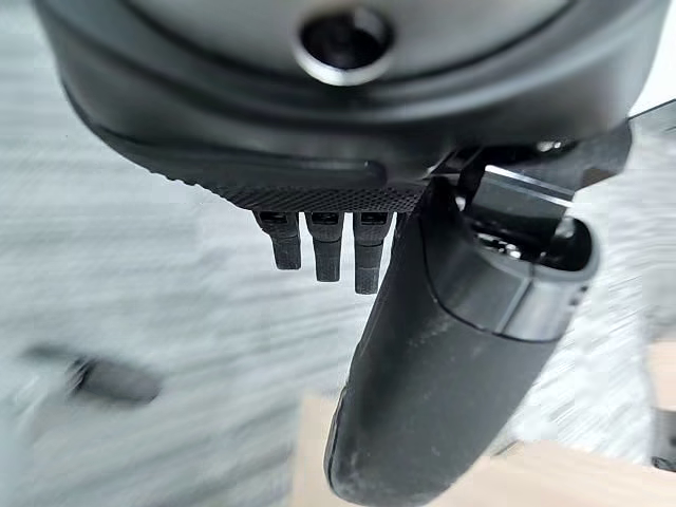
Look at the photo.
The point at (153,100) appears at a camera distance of 4.7 cm.
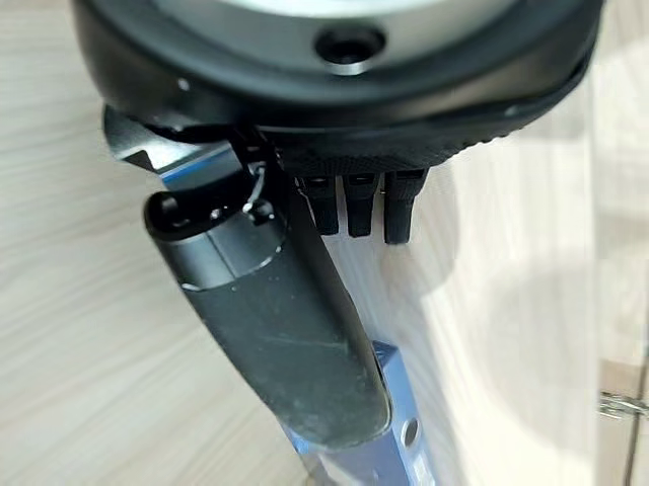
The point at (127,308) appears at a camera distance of 26.6 cm.
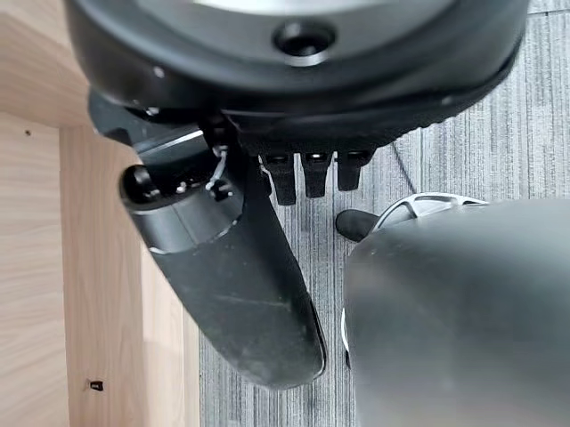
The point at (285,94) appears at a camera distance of 4.8 cm.
